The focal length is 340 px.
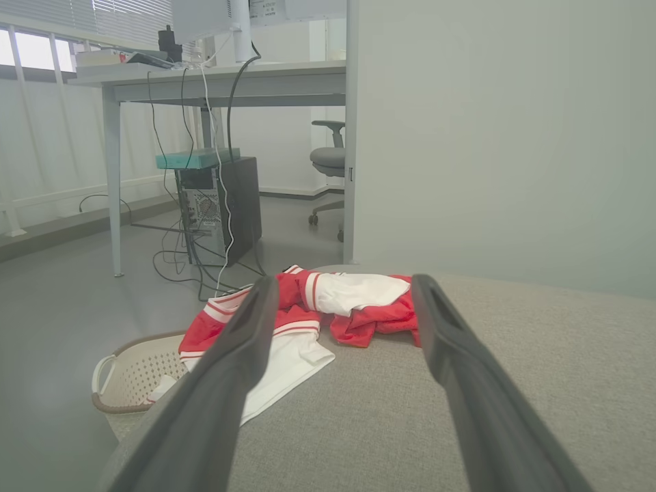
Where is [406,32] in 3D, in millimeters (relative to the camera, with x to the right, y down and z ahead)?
(173, -473, 745)

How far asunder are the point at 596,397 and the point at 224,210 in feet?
4.686

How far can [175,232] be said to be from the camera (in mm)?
2126

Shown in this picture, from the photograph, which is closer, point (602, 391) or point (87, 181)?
point (602, 391)

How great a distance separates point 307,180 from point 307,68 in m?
2.255

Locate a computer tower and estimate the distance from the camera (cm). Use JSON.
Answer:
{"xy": [221, 206], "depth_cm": 146.7}

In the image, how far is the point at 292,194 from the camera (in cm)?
323.1

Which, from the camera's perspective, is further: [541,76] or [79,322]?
[79,322]

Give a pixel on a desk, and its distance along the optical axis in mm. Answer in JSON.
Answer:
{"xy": [221, 76], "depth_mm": 986}

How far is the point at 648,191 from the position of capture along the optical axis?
64.5 cm

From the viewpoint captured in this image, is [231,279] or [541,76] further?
[231,279]

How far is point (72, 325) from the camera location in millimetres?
1182

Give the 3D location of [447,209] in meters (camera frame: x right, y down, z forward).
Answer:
(0.298, -0.091, 0.821)

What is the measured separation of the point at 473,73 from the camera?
2.349 feet

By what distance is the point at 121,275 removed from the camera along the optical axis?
61.18 inches

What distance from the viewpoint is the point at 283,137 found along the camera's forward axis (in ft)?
10.203

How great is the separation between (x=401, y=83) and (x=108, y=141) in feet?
3.788

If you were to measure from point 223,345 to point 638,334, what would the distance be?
478mm

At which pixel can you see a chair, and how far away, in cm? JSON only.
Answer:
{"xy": [326, 160], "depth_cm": 207.9}

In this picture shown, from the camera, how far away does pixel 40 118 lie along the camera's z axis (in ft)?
6.321
